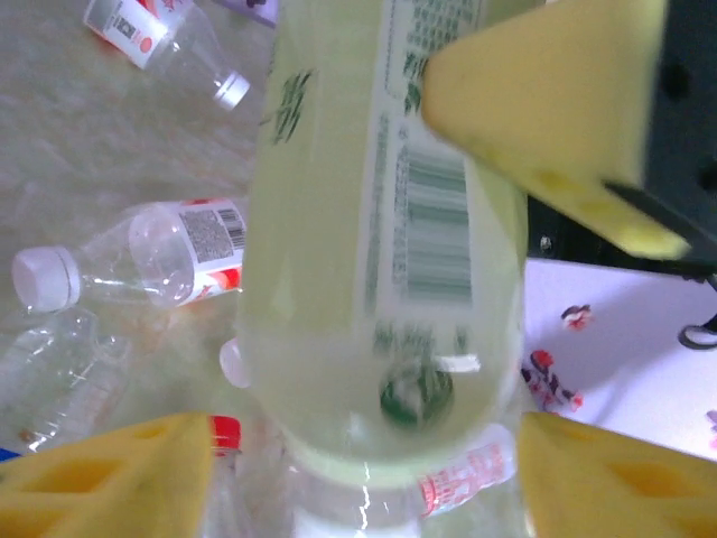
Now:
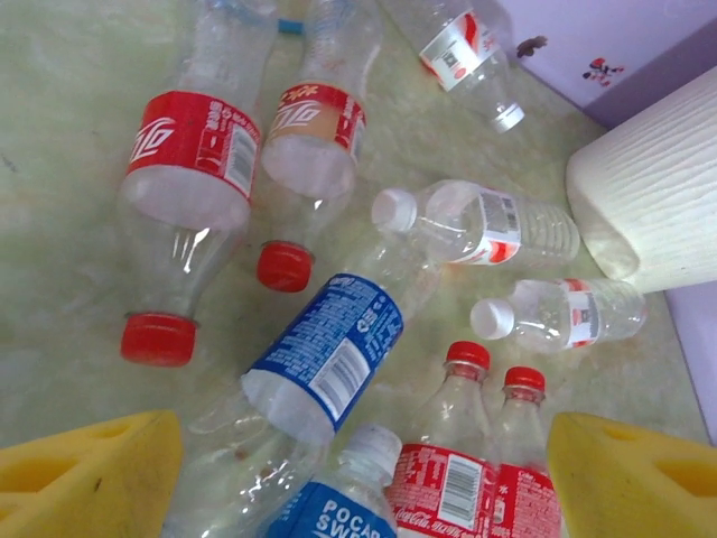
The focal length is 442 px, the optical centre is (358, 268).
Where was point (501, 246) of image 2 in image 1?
[229, 273]
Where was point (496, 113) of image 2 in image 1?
[215, 88]
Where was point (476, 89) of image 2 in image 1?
[175, 62]
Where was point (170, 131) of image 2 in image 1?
out of view
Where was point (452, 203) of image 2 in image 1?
[135, 244]
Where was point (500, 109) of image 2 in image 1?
[217, 82]
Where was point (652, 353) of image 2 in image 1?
hidden
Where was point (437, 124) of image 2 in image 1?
[136, 117]
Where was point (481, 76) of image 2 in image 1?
[174, 45]
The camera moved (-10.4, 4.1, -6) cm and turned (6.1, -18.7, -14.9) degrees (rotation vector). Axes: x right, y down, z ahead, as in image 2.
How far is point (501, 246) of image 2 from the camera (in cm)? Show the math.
Match in image 1: (229, 273)
Lens distortion: small
Corrected for the turn = (229, 273) rotated by (-6.1, 18.7, 14.9) degrees = (372, 305)
Shift in x = 372 - 501 = -129 px
Pixels from centre = 372 - 358 = 14 px
Depth = (focal length * move right - pixels from centre * move ahead) / shift = (442 * (-10.4) - 14 * (-6)) / (-129) = (-4596.8 - (-84)) / (-129) = -4512.8 / (-129) = 35.0 cm
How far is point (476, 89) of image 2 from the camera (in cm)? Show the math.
Match in image 1: (175, 62)
Lens distortion: small
Corrected for the turn = (175, 62) rotated by (-6.1, 18.7, 14.9) degrees = (378, 108)
Shift in x = 378 - 476 = -98 px
Pixels from centre = 378 - 358 = 20 px
Depth = (focal length * move right - pixels from centre * move ahead) / shift = (442 * (-10.4) - 20 * (-6)) / (-98) = (-4596.8 - (-120)) / (-98) = -4476.8 / (-98) = 45.7 cm
